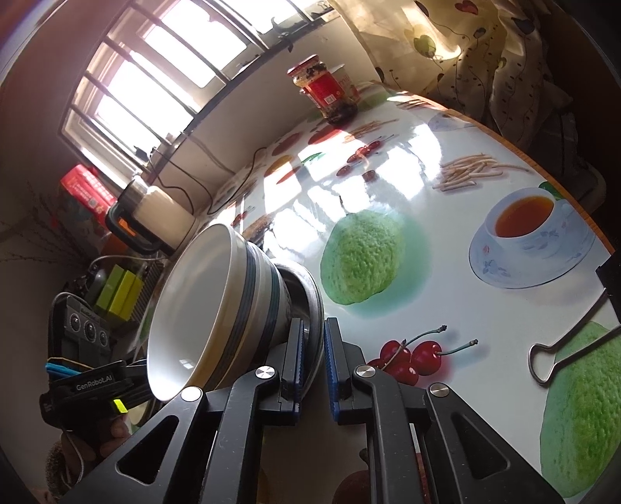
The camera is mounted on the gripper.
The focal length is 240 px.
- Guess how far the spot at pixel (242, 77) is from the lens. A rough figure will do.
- about 0.47 metres
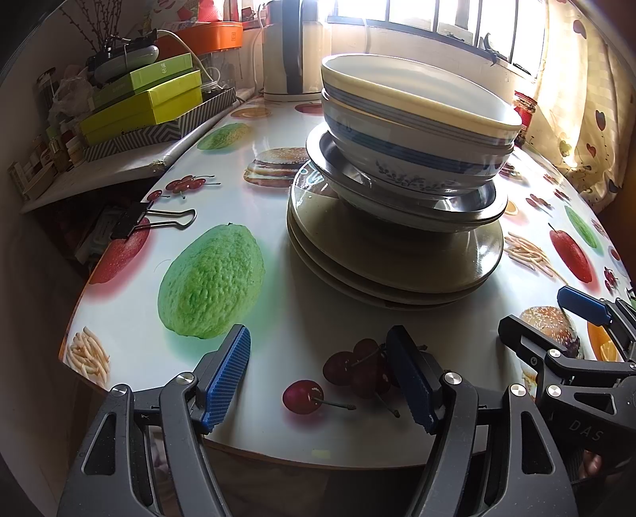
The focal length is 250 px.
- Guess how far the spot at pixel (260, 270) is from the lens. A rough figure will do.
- about 0.15 metres
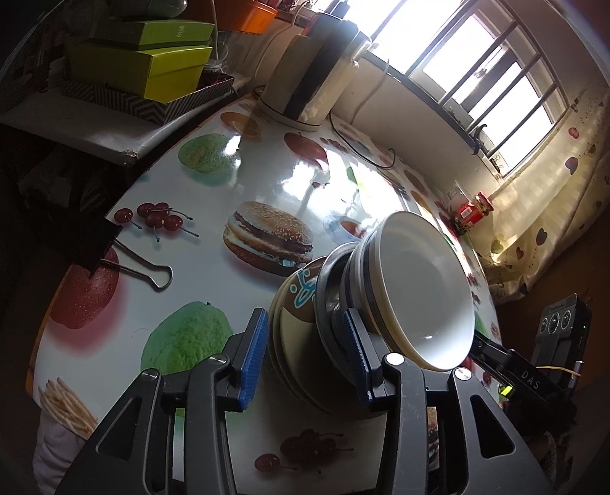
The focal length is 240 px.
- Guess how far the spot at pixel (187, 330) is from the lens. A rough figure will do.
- about 0.15 metres
